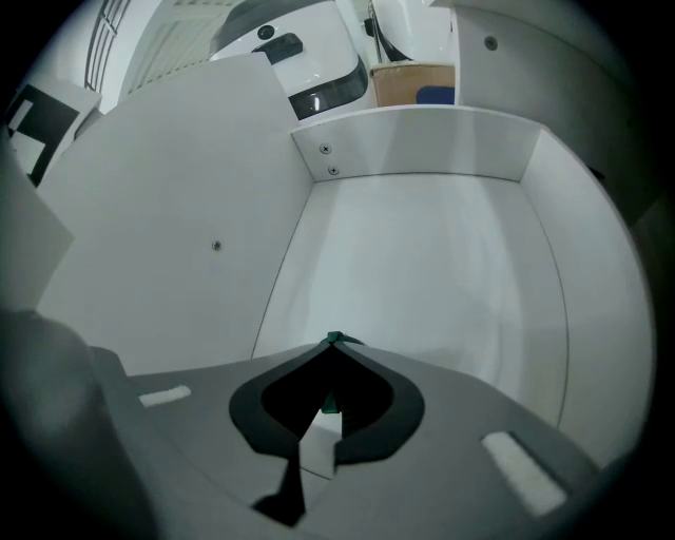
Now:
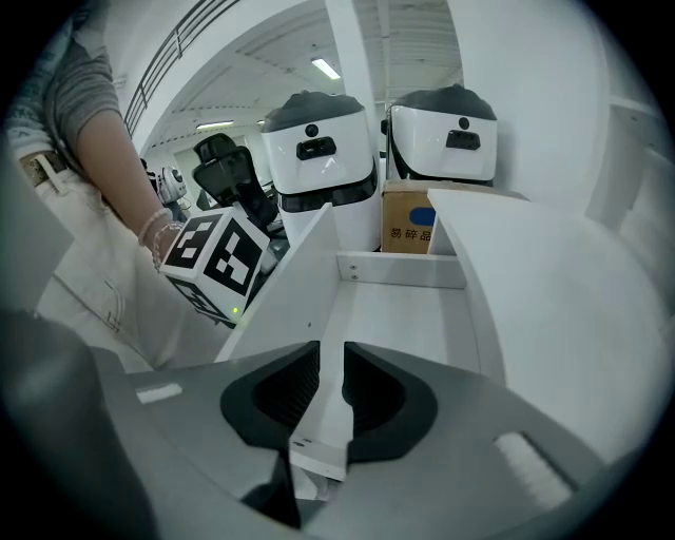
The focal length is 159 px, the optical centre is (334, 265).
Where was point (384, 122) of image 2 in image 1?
[368, 21]
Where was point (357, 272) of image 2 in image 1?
[335, 160]
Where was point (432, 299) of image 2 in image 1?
[473, 191]
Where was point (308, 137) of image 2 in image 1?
[263, 40]
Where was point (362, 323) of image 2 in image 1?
[346, 239]
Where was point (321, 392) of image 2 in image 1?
hidden
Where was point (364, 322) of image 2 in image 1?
[350, 236]
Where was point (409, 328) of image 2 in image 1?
[440, 241]
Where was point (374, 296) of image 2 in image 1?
[369, 194]
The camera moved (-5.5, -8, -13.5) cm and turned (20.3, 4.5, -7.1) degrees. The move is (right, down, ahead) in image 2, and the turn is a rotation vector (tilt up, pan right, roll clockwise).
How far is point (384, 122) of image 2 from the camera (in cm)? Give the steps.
Same point in image 1: (368, 21)
Lens distortion: too large to triangulate
Depth ≈ 78.7 cm
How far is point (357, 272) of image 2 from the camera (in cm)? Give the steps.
Same point in image 1: (335, 160)
Lens distortion: too large to triangulate
Depth ≈ 35.3 cm
